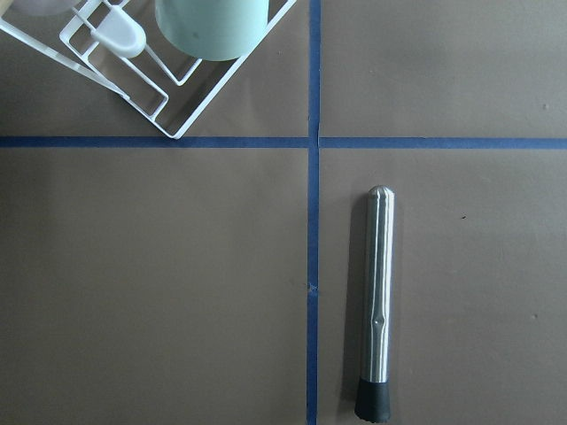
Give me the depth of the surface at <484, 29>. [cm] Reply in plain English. Close to 35.7 centimetres.
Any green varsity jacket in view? No.
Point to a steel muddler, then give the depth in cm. <378, 296>, 36.7 centimetres
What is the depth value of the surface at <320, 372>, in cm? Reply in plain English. 38.1 centimetres, roughly.
